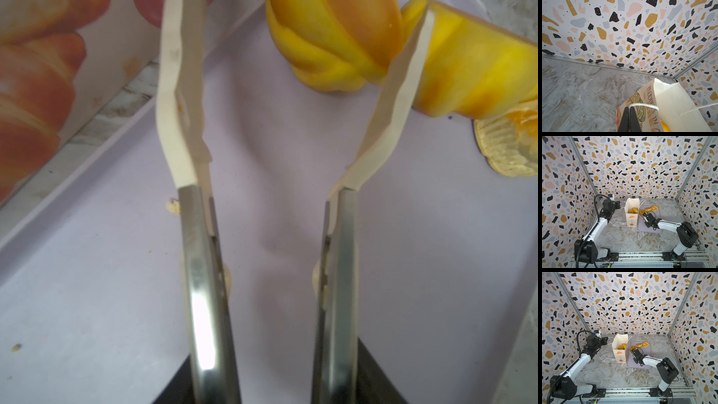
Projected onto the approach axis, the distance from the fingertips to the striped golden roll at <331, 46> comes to six centimetres.
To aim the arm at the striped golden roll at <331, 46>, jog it three centimetres to the right and ten centimetres up.
